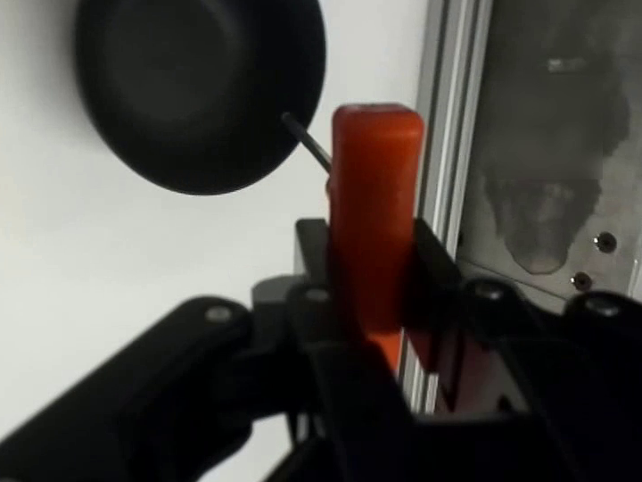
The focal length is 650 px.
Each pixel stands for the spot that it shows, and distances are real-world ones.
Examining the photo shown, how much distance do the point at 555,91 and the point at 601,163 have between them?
0.072 metres

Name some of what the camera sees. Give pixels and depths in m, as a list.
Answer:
- bowl (182, 60): 0.453 m

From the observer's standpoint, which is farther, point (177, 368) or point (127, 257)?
point (127, 257)

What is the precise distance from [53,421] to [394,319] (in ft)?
0.286

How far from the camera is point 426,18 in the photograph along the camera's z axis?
0.582 meters

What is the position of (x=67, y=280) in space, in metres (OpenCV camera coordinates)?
(-0.178, 0.028, 0.445)

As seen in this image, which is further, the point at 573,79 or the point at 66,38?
the point at 573,79

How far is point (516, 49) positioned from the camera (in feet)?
1.840

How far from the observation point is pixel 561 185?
0.519 meters

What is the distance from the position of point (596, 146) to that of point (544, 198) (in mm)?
57

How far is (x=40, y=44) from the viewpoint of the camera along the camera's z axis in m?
0.403

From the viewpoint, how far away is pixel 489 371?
0.359 ft

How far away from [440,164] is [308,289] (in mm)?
473

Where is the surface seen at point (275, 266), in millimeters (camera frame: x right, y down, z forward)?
(-39, 21, 544)

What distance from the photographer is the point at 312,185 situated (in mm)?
548

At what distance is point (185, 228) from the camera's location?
48.9 centimetres

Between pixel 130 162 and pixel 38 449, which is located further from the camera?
pixel 130 162

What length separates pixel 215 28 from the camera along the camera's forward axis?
46.3 cm
